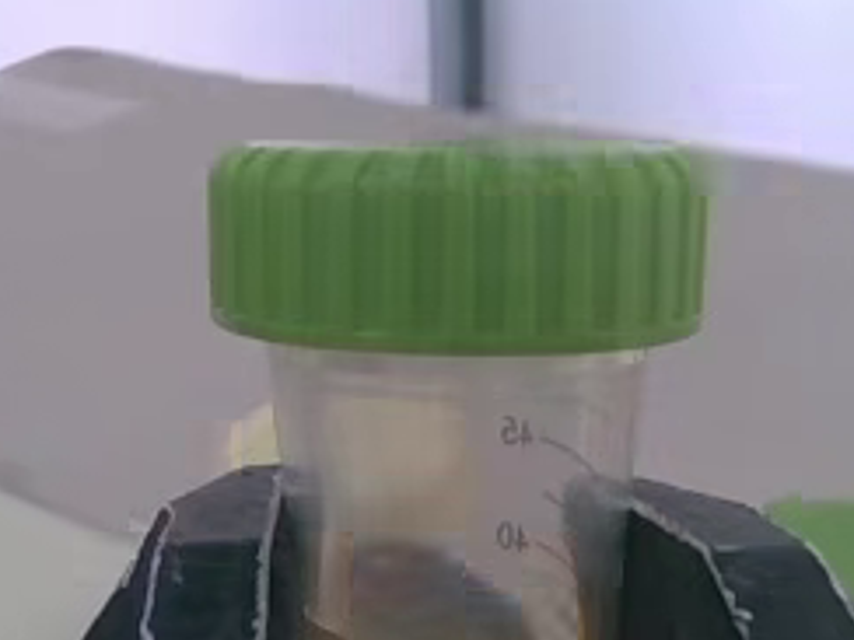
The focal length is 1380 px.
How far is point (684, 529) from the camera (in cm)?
8.6
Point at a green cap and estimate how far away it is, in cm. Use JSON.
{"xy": [488, 250], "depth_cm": 8.0}
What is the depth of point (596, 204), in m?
0.081
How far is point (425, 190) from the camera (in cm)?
8.1
